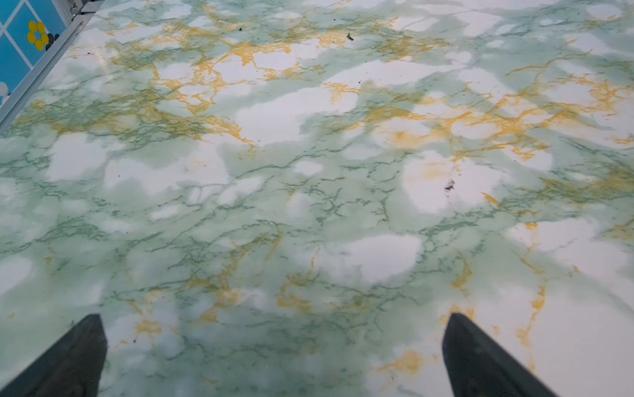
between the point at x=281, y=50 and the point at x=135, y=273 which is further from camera Comparing how far the point at x=281, y=50 and the point at x=135, y=273 are from the camera, the farther is the point at x=281, y=50.
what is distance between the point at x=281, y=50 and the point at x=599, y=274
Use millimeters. A string stretched from the point at x=281, y=50 to the point at x=599, y=274 would measure 245 mm.
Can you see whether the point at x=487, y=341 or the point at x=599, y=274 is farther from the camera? Comparing the point at x=487, y=341 with the point at x=599, y=274, the object at greater depth is the point at x=599, y=274.
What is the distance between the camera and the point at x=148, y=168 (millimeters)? Seen from the camera, the point at x=148, y=168 lies at a depth of 221 mm.
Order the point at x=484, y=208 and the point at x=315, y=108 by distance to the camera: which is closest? For the point at x=484, y=208 versus the point at x=315, y=108, closer to the camera is the point at x=484, y=208.
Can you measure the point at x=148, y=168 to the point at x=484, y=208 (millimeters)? The estimated distance from the point at x=484, y=208 to the point at x=148, y=168 is 207 mm.
